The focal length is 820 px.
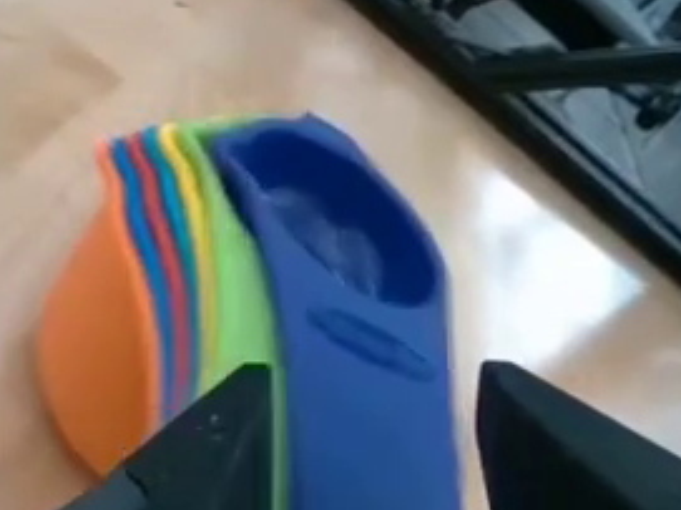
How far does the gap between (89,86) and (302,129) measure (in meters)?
0.129

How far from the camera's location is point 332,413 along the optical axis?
0.119m

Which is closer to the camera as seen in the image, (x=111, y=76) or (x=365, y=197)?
(x=365, y=197)

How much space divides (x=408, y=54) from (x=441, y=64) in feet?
0.075

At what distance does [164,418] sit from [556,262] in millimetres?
367

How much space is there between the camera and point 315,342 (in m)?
0.126

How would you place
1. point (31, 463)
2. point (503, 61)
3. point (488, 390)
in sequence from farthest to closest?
point (503, 61) → point (31, 463) → point (488, 390)

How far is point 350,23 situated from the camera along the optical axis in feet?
1.681

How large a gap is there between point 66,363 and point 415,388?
7.6 cm

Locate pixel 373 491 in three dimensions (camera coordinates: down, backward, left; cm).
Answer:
(3.4, -11.6, -0.4)

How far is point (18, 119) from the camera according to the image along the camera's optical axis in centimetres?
23.6

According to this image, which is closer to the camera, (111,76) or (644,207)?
(111,76)

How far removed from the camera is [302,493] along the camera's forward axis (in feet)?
0.351

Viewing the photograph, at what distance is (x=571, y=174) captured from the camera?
570mm

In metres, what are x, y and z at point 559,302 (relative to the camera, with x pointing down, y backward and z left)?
(0.024, -0.419, -0.110)

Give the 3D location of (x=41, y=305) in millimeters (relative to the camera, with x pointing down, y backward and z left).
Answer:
(12, -193, 73)

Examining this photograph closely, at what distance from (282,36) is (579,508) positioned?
0.375 metres

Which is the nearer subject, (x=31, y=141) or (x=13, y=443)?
(x=13, y=443)

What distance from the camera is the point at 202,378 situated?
0.121 m

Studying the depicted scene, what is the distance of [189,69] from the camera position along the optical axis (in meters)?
0.328

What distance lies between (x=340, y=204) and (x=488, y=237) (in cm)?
25.0

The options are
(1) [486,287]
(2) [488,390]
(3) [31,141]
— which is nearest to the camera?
(2) [488,390]

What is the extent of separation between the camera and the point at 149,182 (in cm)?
14.9
